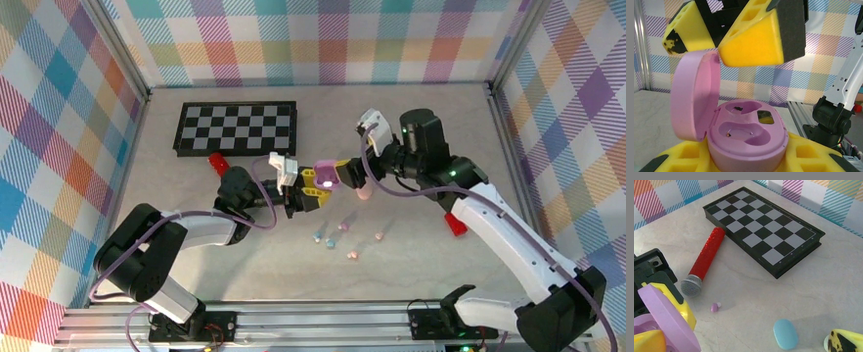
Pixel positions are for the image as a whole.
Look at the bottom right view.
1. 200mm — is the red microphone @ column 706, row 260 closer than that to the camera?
no
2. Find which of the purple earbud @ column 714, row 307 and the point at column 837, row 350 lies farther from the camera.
the purple earbud @ column 714, row 307
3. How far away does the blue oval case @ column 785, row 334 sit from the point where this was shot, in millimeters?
approx. 332mm
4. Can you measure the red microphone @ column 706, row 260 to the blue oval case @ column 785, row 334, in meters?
approx. 0.264m
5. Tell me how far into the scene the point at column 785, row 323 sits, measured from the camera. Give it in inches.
approx. 13.6in
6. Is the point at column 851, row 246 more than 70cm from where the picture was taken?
no
